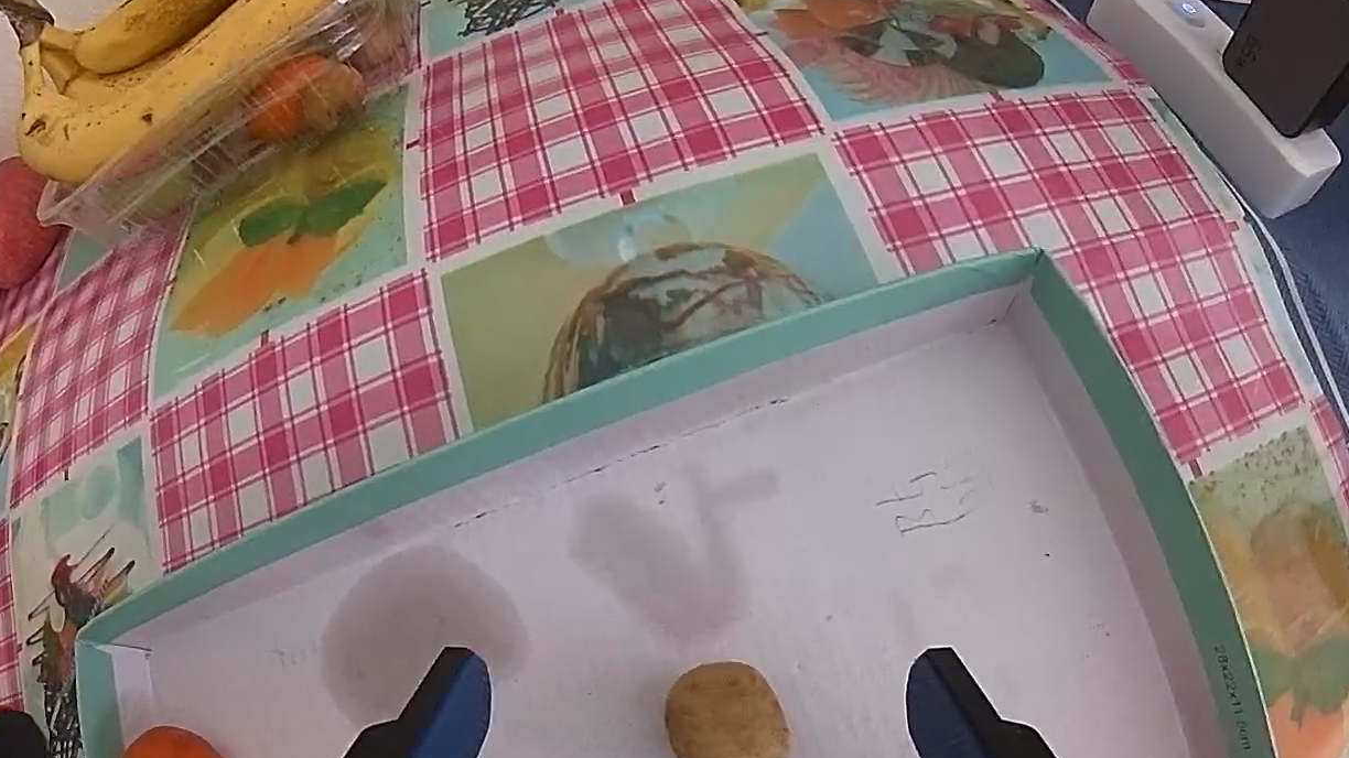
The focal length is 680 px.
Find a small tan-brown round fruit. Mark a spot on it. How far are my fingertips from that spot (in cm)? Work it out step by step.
Where the fingertips would meet: pixel (699, 667), depth ≈ 12.9 cm
Small tan-brown round fruit: pixel (724, 715), depth ≈ 12.3 cm
Ahead = object depth - fingertip depth = 12.3 - 12.9 = -0.6 cm
Right of the fingertips ≈ 0.5 cm
Down from the fingertips ≈ 0.8 cm
Distance = sqrt(ahead^2 + right^2 + down^2) = sqrt((-0.6)^2 + 0.5^2 + 0.8^2) = 1.1 cm
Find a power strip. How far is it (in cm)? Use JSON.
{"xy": [1146, 14], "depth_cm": 16.7}
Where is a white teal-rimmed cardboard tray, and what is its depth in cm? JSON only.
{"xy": [834, 491], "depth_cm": 15.4}
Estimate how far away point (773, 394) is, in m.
0.159
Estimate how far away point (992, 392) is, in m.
0.156
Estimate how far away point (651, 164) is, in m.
0.182
